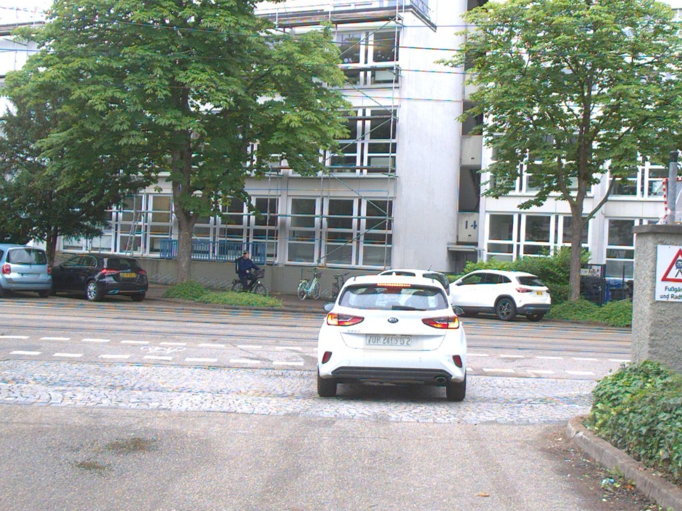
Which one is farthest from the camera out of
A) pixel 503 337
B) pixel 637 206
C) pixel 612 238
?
pixel 612 238

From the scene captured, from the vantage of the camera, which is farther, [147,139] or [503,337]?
[147,139]

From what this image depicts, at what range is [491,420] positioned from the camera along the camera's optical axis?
341 inches

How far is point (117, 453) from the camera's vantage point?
6.51 metres

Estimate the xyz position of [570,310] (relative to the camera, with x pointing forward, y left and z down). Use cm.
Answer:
(2871, -793, 182)

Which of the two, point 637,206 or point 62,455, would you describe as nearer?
point 62,455

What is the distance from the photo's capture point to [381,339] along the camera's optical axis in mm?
9666

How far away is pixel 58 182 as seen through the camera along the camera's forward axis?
103 feet

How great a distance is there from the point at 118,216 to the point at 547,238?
850 inches

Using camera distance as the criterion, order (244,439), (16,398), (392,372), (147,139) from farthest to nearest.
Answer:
(147,139), (392,372), (16,398), (244,439)

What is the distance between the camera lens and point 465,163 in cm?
4231

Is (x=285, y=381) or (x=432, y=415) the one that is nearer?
(x=432, y=415)

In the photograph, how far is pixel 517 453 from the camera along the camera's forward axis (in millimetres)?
6881

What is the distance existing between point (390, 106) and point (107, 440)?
3007 cm

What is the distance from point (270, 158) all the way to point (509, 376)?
20.9 meters

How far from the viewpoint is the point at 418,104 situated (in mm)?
36753

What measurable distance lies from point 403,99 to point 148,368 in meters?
24.7

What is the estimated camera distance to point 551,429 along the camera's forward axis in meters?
7.93

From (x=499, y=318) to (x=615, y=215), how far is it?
15.2m

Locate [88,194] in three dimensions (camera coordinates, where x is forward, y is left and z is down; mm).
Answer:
(31999, 9483, -2180)

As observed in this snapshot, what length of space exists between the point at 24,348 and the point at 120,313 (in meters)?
7.55

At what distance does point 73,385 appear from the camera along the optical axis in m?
10.0

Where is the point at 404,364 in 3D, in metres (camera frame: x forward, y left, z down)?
(9.52, -0.72, 1.18)
